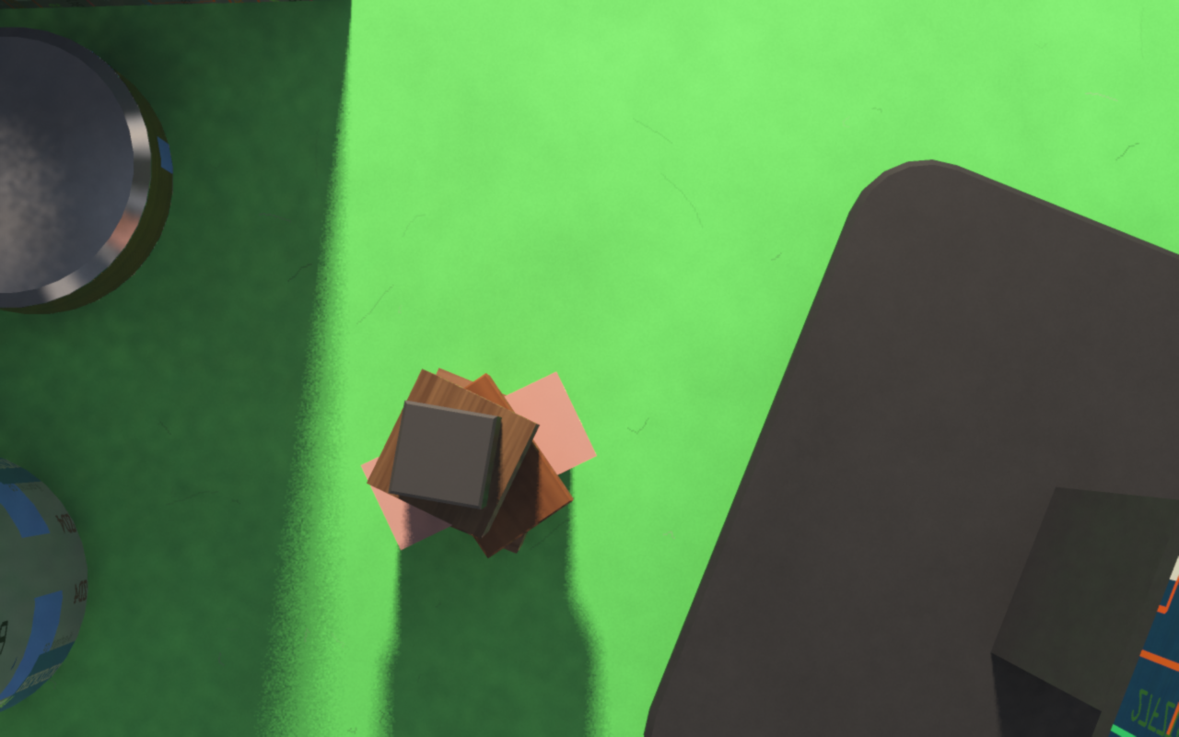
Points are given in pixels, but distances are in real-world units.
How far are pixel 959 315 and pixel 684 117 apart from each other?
0.107 meters

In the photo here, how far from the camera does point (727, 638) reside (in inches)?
20.04

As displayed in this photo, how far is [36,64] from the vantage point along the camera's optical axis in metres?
0.491

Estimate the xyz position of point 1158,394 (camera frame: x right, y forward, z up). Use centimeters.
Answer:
(17.7, 51.2, -0.8)

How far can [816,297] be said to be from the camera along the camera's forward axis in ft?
1.693

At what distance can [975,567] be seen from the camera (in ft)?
1.673

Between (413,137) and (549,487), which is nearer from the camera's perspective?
(549,487)

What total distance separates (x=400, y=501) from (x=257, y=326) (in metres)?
0.106

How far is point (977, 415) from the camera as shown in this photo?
1.679ft

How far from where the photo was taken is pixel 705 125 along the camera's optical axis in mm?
526

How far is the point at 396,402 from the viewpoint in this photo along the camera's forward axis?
0.522 meters

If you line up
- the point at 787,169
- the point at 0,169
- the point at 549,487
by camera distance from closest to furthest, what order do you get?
1. the point at 549,487
2. the point at 0,169
3. the point at 787,169

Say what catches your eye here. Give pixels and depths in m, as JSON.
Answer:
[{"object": "block", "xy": [445, 455], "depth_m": 0.376}]

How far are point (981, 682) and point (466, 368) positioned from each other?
0.616ft

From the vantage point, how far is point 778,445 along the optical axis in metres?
0.511

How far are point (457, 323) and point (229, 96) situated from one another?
0.339ft

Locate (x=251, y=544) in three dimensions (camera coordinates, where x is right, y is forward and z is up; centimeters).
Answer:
(-10.7, 52.0, -5.6)

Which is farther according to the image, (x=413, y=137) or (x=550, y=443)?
(x=413, y=137)
